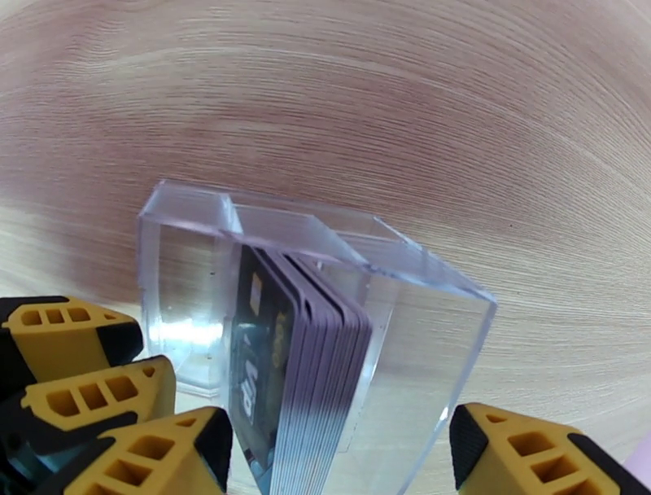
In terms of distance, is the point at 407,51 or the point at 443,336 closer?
the point at 407,51

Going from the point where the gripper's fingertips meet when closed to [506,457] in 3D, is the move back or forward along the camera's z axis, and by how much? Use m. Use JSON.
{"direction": "back", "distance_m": 0.031}

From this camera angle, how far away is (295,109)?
0.397 feet

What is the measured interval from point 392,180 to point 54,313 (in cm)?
14.9

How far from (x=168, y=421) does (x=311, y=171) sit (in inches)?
3.92

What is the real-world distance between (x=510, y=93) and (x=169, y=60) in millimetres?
144

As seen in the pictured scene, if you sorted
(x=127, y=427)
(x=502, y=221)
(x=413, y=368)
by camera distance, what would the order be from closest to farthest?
(x=127, y=427), (x=502, y=221), (x=413, y=368)

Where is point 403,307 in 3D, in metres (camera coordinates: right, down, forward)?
(0.028, 0.023, 0.147)

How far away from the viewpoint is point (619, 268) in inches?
5.86

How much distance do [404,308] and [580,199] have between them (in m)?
0.106

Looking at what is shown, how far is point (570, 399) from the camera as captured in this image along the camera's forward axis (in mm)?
178

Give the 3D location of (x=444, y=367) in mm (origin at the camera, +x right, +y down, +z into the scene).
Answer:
(53, 56, 159)

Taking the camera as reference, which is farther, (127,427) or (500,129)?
(500,129)

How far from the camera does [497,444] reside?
0.210 ft

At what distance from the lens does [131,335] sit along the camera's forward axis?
12.2 centimetres

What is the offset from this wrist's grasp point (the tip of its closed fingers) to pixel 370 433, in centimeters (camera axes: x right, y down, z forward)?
(1.6, 5.0, 8.1)

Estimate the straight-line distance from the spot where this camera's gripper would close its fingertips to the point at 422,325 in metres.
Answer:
0.073

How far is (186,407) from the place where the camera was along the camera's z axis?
0.162 m

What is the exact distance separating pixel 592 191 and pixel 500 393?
0.122 m

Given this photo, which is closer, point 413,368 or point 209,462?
point 209,462

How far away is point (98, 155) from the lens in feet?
0.394

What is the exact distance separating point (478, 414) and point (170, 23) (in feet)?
0.591

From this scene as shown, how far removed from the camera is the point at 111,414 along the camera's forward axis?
0.071 metres

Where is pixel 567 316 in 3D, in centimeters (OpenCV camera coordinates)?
(12.7, 3.4, 15.5)

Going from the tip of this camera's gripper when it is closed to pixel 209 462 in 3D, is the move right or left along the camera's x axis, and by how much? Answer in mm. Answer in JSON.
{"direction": "left", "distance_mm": 36}

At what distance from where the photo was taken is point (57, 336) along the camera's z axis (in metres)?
0.089

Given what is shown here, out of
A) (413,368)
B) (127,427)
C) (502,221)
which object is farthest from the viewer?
(413,368)
